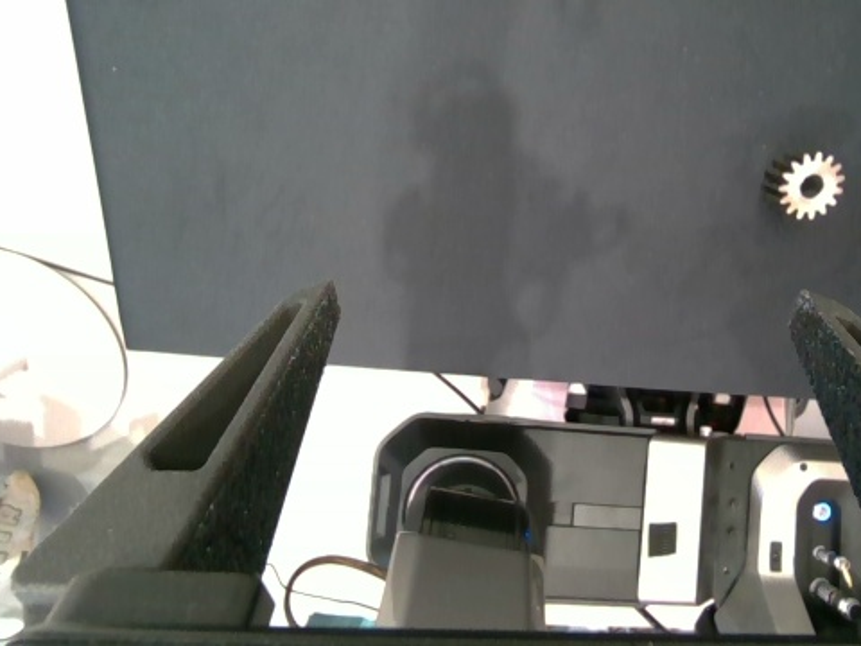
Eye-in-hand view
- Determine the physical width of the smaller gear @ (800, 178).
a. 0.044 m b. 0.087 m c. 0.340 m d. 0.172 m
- a
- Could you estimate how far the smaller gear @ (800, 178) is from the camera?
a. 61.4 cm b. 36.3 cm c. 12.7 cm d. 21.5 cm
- b
